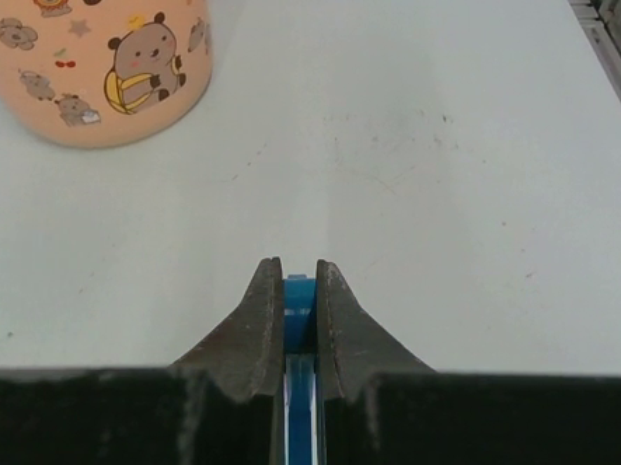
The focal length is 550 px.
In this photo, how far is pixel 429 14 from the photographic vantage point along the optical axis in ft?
1.98

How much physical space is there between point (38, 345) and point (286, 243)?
19.4 cm

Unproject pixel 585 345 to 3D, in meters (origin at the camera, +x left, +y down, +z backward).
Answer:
(-0.189, 0.077, -0.378)

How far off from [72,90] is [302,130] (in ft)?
0.65

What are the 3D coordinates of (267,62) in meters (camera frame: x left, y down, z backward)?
(0.045, -0.177, -0.563)

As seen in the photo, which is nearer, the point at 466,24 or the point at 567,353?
the point at 567,353

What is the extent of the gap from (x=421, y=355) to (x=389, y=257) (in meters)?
0.08

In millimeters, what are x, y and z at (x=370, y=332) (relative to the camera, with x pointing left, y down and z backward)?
(-10, 17, -95)

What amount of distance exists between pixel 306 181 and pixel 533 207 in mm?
188

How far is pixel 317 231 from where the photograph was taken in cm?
43.9

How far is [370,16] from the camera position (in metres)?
0.60

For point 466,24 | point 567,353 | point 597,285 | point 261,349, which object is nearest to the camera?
point 261,349

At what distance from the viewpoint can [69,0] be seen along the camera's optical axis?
36.7cm

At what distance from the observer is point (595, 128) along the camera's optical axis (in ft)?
1.63

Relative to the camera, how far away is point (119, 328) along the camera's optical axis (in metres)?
0.40

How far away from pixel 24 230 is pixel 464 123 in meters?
0.40

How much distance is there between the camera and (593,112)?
50.8 cm

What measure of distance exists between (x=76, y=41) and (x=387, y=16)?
34.8 cm

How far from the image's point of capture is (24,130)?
1.703ft

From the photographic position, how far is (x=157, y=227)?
0.45 m

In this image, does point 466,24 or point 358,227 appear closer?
point 358,227

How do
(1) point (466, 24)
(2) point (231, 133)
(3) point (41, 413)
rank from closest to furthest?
(3) point (41, 413)
(2) point (231, 133)
(1) point (466, 24)

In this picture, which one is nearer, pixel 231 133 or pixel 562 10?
pixel 231 133
